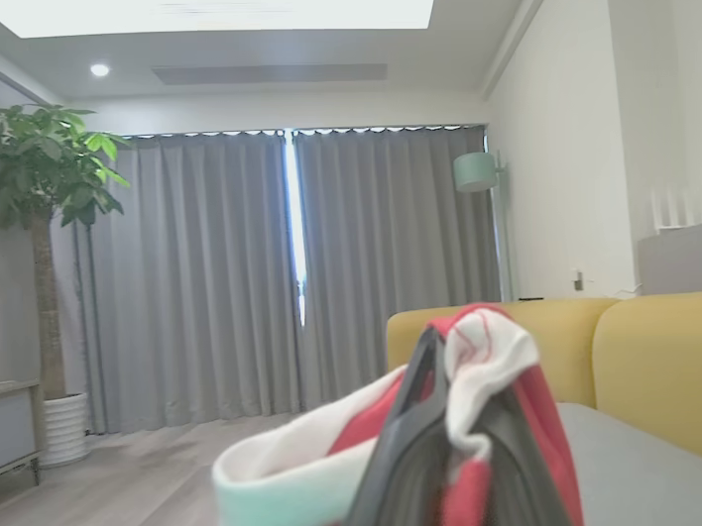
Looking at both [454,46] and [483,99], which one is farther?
[483,99]

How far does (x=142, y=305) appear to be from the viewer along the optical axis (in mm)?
3592

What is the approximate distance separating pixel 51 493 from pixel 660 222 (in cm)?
279.5

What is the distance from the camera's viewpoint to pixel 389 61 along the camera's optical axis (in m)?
3.320

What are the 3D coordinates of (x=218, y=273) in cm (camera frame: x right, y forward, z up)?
(-89.3, 361.5, -8.5)

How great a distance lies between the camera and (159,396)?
350.9 centimetres

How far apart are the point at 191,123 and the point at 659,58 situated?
9.819 ft

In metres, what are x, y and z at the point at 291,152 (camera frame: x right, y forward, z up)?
(-0.408, 3.705, 0.788)

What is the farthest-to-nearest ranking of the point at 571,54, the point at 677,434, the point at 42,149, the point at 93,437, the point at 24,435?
the point at 93,437, the point at 42,149, the point at 24,435, the point at 571,54, the point at 677,434

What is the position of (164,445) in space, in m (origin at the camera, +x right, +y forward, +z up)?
(-1.055, 2.945, -1.050)

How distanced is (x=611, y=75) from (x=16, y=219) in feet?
10.190

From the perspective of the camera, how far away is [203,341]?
3.564 m

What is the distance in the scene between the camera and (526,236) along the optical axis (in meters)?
2.893

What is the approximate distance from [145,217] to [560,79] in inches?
111.00

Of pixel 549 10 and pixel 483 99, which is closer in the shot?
pixel 549 10

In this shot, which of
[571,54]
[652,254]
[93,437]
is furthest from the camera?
[93,437]

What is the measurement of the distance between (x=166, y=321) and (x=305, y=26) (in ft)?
6.907

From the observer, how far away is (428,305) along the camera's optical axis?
3518mm

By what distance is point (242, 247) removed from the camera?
11.913 feet

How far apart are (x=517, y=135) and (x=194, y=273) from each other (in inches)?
92.62

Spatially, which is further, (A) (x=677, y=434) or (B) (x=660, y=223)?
(B) (x=660, y=223)

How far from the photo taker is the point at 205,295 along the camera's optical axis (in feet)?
11.814

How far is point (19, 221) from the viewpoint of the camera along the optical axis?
3.060 meters
